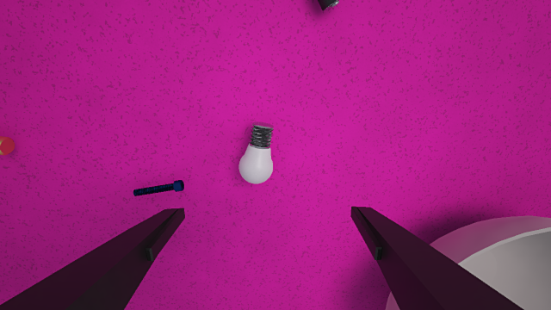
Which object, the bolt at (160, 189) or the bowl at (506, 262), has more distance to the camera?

the bowl

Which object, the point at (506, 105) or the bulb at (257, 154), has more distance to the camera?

the point at (506, 105)

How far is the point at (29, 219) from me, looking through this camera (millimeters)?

164 millimeters

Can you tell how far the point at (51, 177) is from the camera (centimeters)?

15.6 centimeters

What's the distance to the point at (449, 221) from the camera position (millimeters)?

197 millimeters

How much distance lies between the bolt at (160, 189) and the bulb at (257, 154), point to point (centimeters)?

7.3 centimeters

